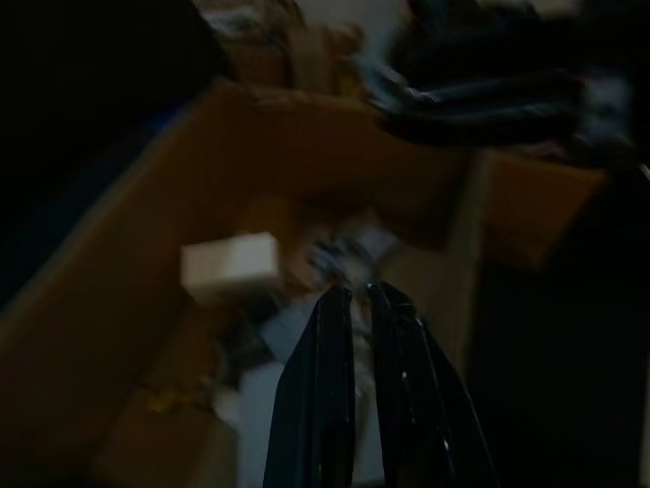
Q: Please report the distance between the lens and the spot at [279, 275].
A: 16.7 in
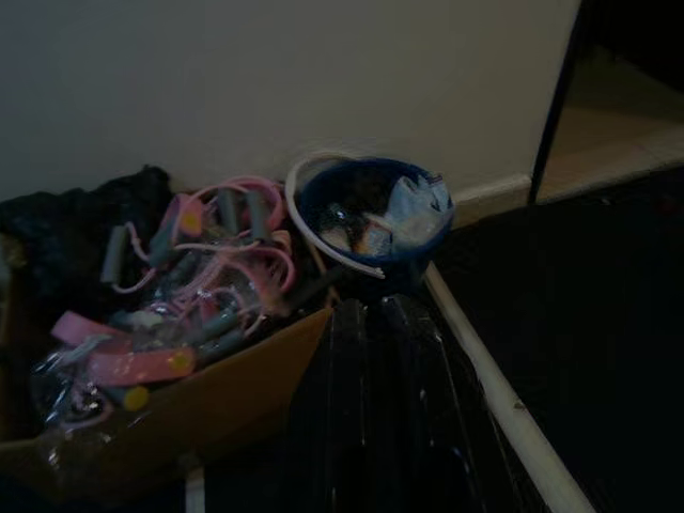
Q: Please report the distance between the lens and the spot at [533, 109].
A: 38.8 in
